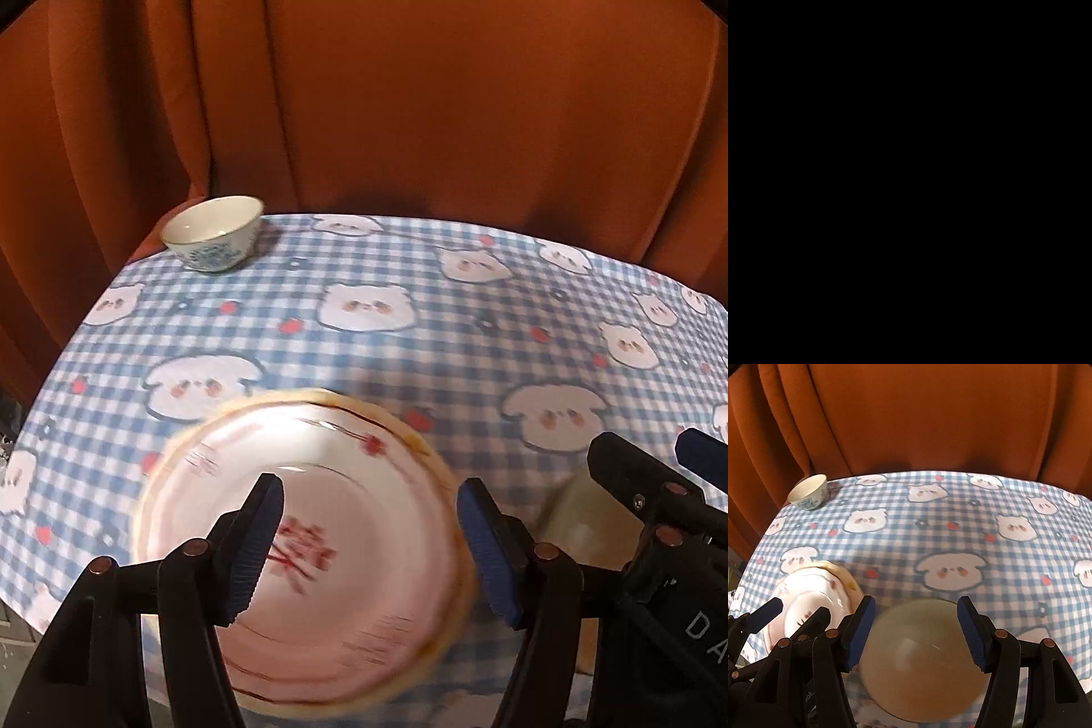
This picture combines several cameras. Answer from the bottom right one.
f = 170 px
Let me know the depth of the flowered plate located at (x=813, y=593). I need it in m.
0.239 m

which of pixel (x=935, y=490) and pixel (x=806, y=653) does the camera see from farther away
pixel (x=935, y=490)

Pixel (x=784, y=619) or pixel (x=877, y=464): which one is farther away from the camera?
pixel (x=877, y=464)

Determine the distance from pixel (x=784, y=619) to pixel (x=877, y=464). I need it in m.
0.472 m

